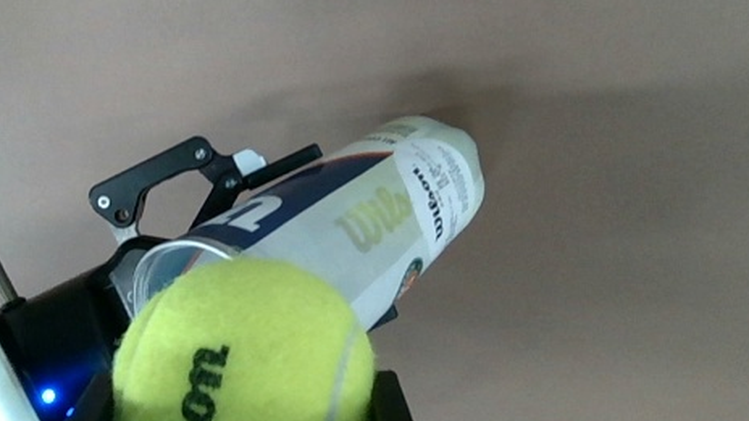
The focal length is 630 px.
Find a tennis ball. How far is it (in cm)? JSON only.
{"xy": [244, 373], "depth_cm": 13.1}
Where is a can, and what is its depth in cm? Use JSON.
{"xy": [367, 216], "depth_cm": 24.1}
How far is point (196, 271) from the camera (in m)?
0.149
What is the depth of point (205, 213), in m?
0.286
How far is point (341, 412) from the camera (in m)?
0.133
